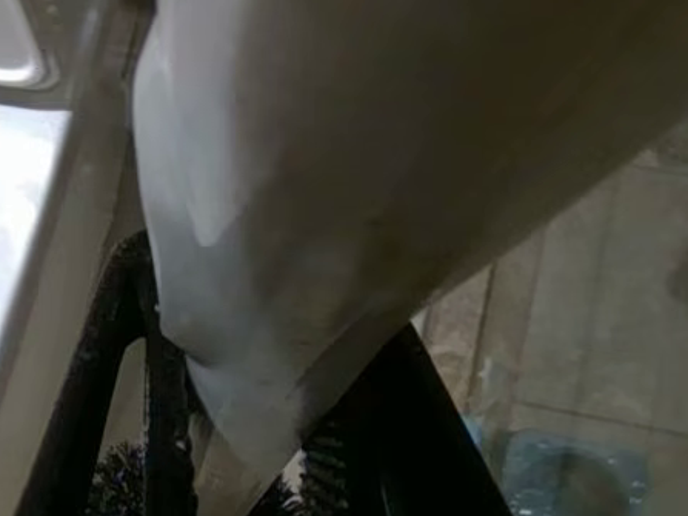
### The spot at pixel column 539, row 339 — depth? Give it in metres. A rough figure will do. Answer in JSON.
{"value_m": 0.92}

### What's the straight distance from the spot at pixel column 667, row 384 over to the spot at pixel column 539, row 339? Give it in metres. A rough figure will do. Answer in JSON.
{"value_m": 0.11}

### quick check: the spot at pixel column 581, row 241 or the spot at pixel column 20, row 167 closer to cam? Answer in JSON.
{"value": "spot at pixel column 20, row 167"}

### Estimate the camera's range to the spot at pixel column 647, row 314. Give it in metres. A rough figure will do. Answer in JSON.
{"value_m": 0.94}

